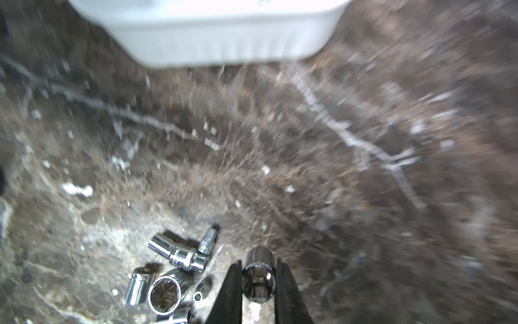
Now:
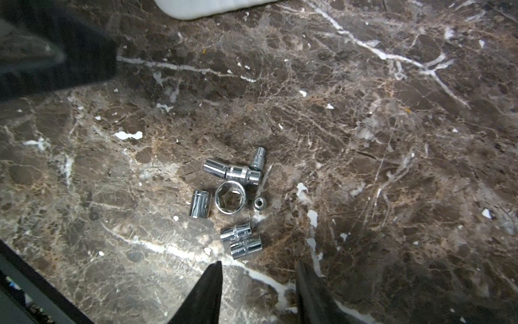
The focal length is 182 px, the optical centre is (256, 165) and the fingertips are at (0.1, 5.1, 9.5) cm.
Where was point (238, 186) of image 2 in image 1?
[175, 283]
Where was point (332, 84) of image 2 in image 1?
[296, 165]
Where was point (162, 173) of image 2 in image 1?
[107, 239]
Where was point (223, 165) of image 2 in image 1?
[170, 244]
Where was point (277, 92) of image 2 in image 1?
[239, 165]
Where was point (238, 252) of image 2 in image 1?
out of view
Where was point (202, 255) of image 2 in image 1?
out of view
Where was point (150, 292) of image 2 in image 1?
out of view
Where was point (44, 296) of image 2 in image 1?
out of view
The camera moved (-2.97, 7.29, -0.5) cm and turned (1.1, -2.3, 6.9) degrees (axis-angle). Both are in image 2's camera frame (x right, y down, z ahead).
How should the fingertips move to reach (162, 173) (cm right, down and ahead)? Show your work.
Match in image 1: (107, 239)
Lens distortion: small
With the camera's turn undone = (107, 239) rotated by (-1.1, 2.3, -6.9) degrees = (127, 257)
Disparity in y = 257 - 173 = 84 px
Pixels from centre = 257 - 165 = 92 px
Depth = (focal length × move down - pixels from centre × move ahead) / disparity = (182 × 7.29 - 92 × (-0.5)) / 84 = (1326.78 - (-46)) / 84 = 1372.78 / 84 = 16.3 cm
Right of the camera = (x - centre x) × depth / focal length = (162 - 256) × 16.3 / 182 = -8.4 cm
Down from the camera = (y - centre y) × depth / focal length = (173 - 165) × 16.3 / 182 = 0.7 cm
From the fingertips = (right, down, depth) - fingertips = (-8.4, 0.7, 16.3) - (0.1, 5.1, 9.5) = (-8.5, -4.4, 6.8) cm
Between the fingers? no
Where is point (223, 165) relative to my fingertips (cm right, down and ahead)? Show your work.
Match in image 1: (170, 244)
Lens distortion: small
With the camera's turn undone = (170, 244) rotated by (-1.1, 2.3, -6.9) degrees = (188, 256)
Disparity in y = 256 - 165 = 91 px
Pixels from centre = 256 - 165 = 91 px
Depth = (focal length × move down - pixels from centre × move ahead) / disparity = (182 × 7.29 - 91 × (-0.5)) / 91 = (1326.78 - (-45.5)) / 91 = 1372.28 / 91 = 15.1 cm
Right of the camera = (x - centre x) × depth / focal length = (223 - 256) × 15.1 / 182 = -2.7 cm
Down from the camera = (y - centre y) × depth / focal length = (165 - 165) × 15.1 / 182 = 0.0 cm
From the fingertips = (right, down, depth) - fingertips = (-2.7, 0.0, 15.1) - (0.1, 5.1, 9.5) = (-2.8, -5.1, 5.6) cm
Between the fingers? no
